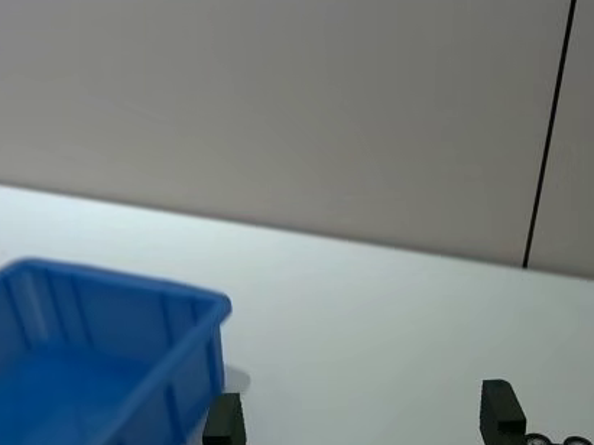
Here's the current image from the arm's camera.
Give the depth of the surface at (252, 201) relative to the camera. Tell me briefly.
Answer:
About 63.6 centimeters.
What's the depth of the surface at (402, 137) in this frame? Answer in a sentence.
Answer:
It's about 54.0 centimeters away.
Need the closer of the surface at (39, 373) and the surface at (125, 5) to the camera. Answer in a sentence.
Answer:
The surface at (39, 373) is nearer.
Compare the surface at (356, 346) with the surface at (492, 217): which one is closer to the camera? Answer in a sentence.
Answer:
It's the surface at (356, 346).
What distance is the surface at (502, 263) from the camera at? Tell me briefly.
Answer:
Maybe 54.7 centimeters.
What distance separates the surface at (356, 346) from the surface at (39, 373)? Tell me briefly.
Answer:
Best guess: 23.4 centimeters.
